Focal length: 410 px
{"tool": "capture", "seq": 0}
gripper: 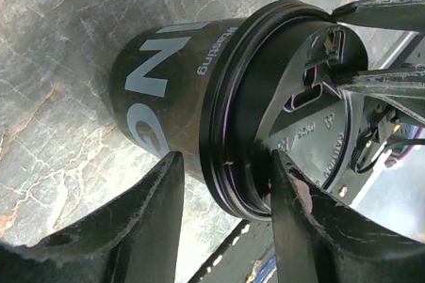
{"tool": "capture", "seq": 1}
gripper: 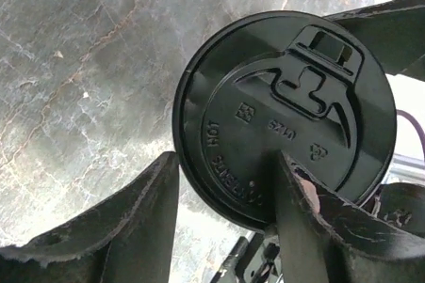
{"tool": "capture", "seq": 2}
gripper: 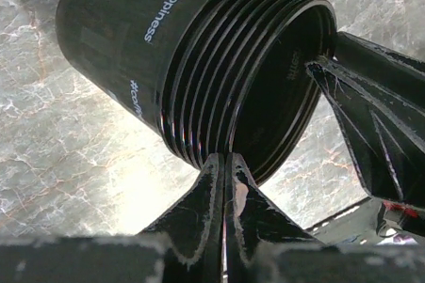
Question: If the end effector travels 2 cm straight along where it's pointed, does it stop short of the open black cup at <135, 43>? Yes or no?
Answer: yes

